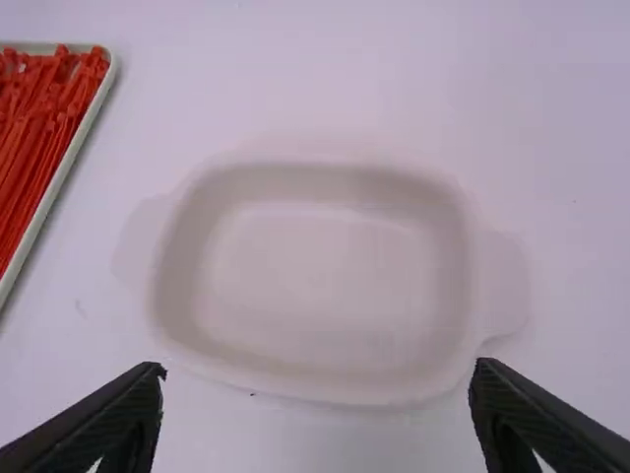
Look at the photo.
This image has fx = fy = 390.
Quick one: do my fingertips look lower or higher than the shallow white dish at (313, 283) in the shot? Lower.
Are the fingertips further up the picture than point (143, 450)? Yes.
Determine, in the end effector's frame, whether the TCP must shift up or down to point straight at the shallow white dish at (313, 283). Down.
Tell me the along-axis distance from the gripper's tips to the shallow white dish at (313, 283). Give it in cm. Approximately 14.8 cm.
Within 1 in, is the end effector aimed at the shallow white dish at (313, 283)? no
